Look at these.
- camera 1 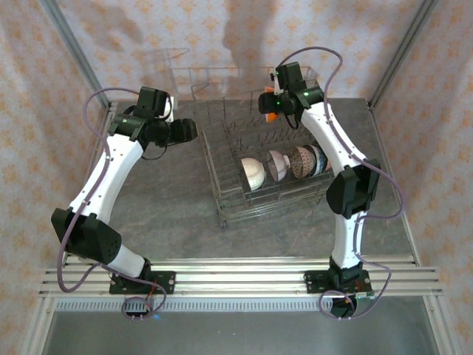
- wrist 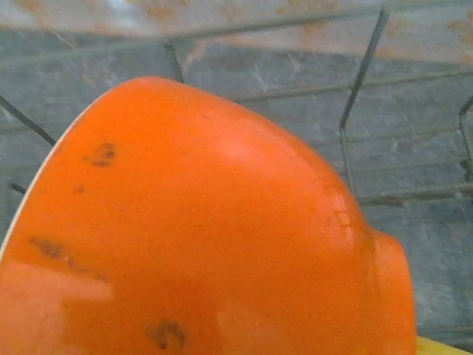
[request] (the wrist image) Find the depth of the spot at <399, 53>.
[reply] The spot at <399, 53> has a depth from the camera of 38.4 cm.
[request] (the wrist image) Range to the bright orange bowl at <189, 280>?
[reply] The bright orange bowl at <189, 280> is at a depth of 5.6 cm.
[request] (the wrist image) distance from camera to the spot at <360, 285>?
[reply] The scene depth at the spot at <360, 285> is 6.6 cm.
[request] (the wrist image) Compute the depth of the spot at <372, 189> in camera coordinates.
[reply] Seen from the camera, the spot at <372, 189> lies at a depth of 34.4 cm.
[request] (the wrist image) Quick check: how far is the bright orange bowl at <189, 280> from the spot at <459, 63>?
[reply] The Euclidean distance from the bright orange bowl at <189, 280> to the spot at <459, 63> measures 40.3 cm.
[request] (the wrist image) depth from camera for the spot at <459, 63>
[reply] Looking through the camera, the spot at <459, 63> is about 38.1 cm away.
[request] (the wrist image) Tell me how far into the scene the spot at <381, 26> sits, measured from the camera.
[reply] The spot at <381, 26> is at a depth of 21.5 cm.
